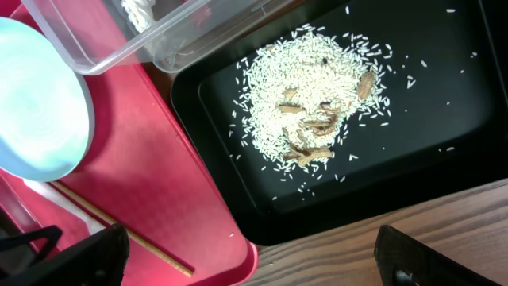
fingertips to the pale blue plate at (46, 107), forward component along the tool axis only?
8.5 inches ahead.
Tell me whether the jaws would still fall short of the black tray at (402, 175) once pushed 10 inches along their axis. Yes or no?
No.
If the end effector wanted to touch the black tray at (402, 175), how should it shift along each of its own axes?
Move the gripper 5.7 inches to the right, 2.4 inches down and 5.5 inches forward.
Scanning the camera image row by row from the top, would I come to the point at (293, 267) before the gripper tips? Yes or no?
No.
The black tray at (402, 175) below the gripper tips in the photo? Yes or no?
No.
